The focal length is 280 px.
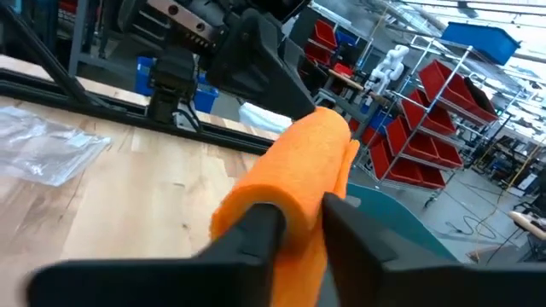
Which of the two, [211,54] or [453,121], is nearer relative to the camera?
[211,54]

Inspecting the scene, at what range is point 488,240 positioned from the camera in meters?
3.43

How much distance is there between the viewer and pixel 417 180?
3.22 metres

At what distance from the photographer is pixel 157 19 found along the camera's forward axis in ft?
0.57

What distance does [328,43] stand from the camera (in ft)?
14.01

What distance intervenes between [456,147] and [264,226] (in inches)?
150.26

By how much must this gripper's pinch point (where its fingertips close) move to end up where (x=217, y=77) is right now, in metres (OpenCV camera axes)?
(-0.050, -0.073, 0.086)

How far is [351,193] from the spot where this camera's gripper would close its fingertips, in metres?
0.37

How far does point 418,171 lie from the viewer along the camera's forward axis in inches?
126.36

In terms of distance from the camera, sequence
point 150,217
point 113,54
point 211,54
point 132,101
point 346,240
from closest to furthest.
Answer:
point 346,240, point 211,54, point 150,217, point 132,101, point 113,54

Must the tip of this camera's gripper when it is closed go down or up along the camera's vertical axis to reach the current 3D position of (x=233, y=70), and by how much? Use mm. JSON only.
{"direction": "up", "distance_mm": 79}

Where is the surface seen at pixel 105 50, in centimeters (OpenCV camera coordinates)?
(-150.2, -92.4, 243.2)

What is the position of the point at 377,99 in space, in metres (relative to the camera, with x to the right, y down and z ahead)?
(1.227, -0.661, 3.286)

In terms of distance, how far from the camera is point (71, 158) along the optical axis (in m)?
0.40

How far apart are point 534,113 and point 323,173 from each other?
562.9 cm

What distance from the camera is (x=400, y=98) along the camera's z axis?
3.02 metres

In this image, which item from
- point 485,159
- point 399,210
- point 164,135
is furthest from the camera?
point 485,159

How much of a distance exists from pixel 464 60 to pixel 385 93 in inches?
33.65

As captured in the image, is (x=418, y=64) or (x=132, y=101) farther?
(x=418, y=64)

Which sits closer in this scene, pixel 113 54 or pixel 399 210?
pixel 399 210

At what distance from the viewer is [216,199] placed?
18.24 inches

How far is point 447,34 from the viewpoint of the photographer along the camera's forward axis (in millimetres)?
2678

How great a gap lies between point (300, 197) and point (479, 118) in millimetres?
3567

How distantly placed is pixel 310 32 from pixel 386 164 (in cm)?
239.8

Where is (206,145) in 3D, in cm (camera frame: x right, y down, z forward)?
(-15.1, -2.1, 61.1)

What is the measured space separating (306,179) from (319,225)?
0.054 feet

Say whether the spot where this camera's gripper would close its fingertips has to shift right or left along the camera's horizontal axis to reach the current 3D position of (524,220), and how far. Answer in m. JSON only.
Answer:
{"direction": "right", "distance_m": 1.548}
